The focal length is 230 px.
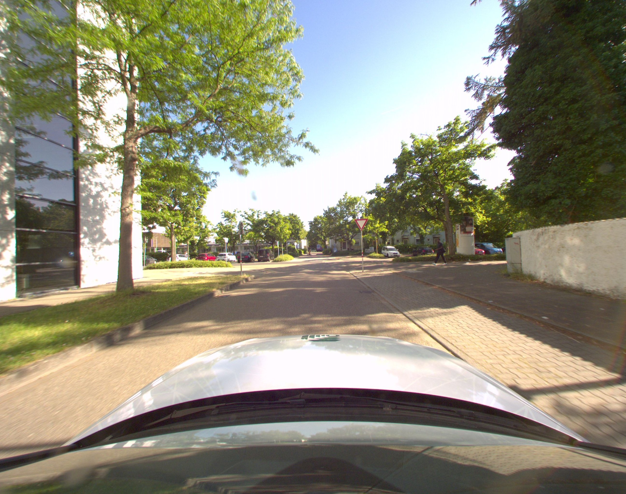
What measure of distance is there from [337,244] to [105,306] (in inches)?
1853

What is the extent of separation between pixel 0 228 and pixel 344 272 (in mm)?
13861

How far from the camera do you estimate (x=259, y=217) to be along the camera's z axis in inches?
1671

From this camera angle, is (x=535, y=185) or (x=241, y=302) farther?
(x=535, y=185)

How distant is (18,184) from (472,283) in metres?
15.9

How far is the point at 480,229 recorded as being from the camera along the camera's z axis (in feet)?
174

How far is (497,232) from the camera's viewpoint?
43.2 metres

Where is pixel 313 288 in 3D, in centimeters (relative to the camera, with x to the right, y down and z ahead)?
(-15, 161, 887)

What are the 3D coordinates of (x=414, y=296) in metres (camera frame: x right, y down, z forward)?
(2.88, 1.49, 6.97)

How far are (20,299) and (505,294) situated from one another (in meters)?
15.0

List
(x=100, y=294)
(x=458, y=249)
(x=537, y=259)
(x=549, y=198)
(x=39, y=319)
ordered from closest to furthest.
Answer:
(x=39, y=319) → (x=537, y=259) → (x=549, y=198) → (x=100, y=294) → (x=458, y=249)

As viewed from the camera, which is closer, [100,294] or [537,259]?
[537,259]

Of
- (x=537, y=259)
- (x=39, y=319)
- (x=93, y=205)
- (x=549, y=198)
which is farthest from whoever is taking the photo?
(x=93, y=205)

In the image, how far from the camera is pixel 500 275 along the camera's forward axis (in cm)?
896

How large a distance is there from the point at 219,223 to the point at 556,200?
43.5 metres

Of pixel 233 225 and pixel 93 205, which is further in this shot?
pixel 233 225

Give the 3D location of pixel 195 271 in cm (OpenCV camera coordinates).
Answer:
(-892, 188, 1719)

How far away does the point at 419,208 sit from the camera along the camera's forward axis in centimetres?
1834

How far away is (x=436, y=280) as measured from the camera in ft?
28.8

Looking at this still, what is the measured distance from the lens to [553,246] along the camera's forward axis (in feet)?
22.1

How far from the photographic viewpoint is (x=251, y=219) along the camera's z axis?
137 feet

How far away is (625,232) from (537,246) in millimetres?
2634

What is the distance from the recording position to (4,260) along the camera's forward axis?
7.67 m
